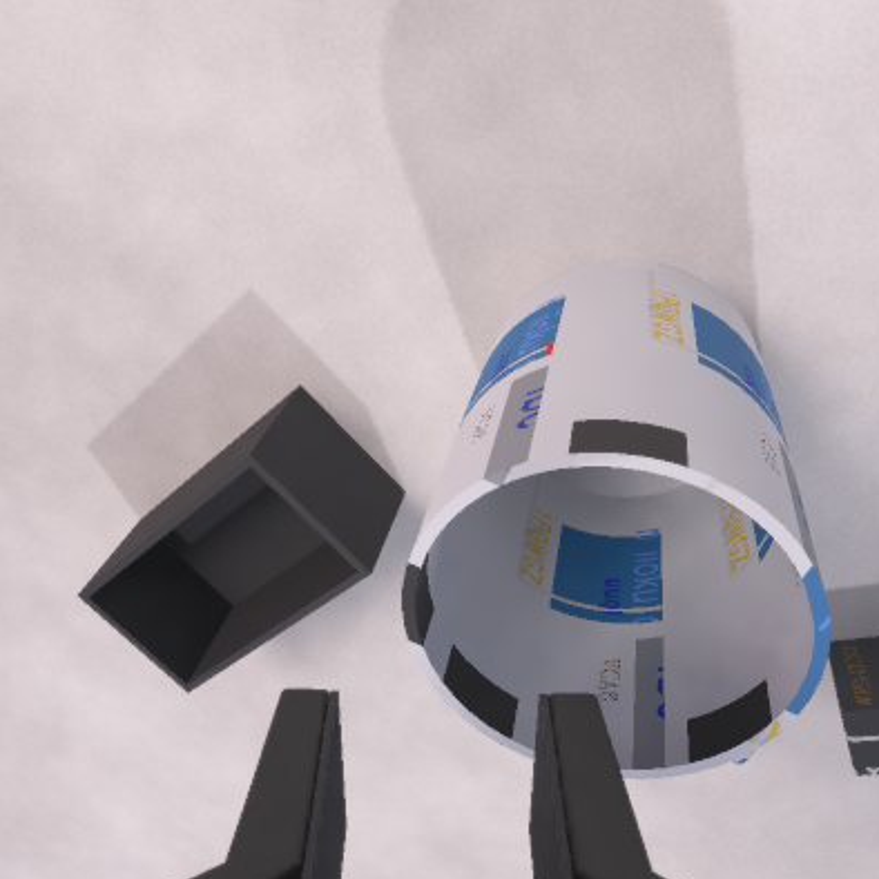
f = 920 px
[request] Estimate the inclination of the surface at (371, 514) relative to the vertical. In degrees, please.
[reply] 0
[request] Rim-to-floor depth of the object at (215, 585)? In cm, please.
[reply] 3.0
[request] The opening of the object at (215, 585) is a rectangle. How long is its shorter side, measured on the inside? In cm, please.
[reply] 3.3
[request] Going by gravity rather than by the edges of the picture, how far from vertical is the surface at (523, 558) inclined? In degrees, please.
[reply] 1
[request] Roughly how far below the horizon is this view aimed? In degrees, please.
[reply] 58
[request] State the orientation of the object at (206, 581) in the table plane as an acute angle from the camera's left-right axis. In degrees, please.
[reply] 43
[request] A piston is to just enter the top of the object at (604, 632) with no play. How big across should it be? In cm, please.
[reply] 5.6
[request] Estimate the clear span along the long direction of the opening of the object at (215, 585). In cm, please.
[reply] 6.3
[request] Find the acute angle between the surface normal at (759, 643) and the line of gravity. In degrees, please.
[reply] 90
